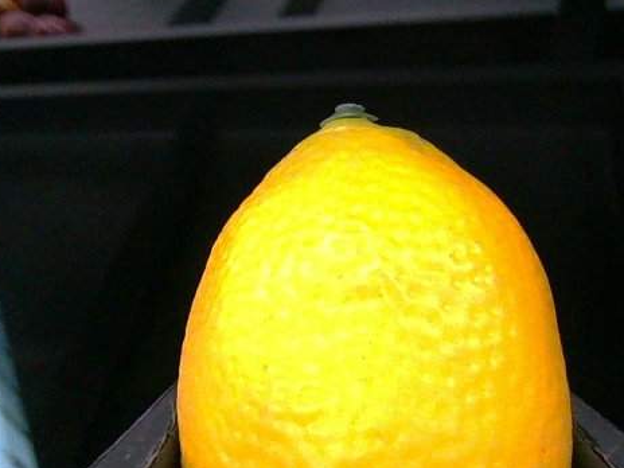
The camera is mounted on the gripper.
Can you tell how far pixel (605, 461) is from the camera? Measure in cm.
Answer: Roughly 7.1 cm
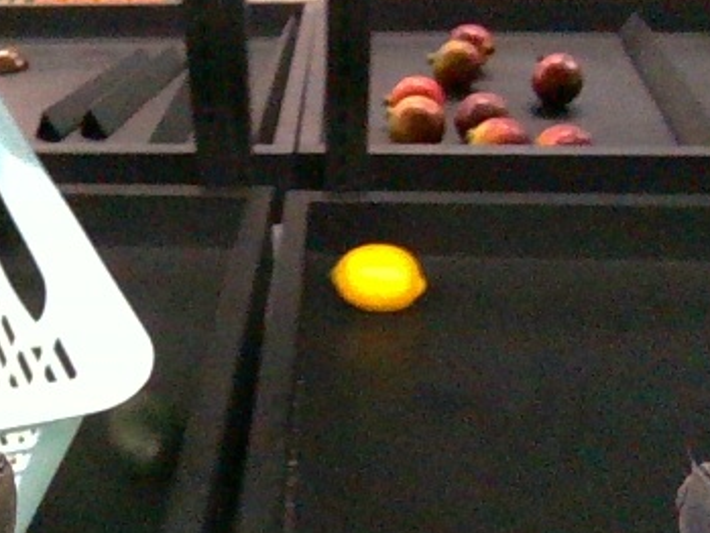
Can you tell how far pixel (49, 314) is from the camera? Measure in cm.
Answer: Roughly 36.5 cm
